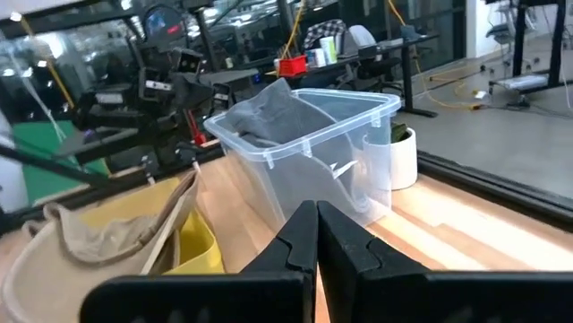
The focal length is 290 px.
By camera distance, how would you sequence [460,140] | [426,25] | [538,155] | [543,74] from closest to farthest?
[538,155] < [460,140] < [543,74] < [426,25]

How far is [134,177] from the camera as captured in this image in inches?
27.83

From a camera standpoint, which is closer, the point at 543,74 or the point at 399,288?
the point at 399,288

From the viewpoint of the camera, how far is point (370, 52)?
119.37 inches

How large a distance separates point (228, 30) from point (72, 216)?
359.4cm

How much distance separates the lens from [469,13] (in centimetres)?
440.1

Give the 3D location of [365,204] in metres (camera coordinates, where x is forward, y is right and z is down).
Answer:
(0.359, 0.093, 0.051)

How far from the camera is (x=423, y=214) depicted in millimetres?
360

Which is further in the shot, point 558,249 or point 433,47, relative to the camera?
point 433,47

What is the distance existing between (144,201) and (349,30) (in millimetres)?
3214

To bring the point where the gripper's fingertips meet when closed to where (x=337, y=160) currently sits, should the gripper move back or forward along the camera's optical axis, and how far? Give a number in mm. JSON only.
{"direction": "forward", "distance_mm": 199}

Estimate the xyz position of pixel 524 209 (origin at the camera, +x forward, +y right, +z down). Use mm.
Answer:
(327, 267, 53)

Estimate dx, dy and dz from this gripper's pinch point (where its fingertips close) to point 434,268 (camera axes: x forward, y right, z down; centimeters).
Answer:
(17.2, 13.0, 8.5)

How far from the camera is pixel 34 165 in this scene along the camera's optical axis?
613 millimetres

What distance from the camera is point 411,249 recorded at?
311 mm

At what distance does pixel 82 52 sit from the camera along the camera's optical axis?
10.290ft

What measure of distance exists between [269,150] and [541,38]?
186.40 inches

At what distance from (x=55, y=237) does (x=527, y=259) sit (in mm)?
501

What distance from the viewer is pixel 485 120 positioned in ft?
9.625

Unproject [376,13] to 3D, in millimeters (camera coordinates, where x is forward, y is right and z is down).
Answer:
(3893, 1162, -2031)

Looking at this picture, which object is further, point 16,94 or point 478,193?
point 16,94

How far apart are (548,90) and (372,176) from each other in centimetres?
398.4

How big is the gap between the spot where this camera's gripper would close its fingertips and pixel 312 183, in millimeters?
195

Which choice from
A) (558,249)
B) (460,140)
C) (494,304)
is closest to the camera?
(494,304)

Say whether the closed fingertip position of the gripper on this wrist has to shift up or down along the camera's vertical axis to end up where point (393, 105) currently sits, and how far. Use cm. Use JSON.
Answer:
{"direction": "up", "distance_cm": 8.1}

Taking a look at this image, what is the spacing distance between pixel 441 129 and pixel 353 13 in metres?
1.984

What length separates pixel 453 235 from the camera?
1.033ft
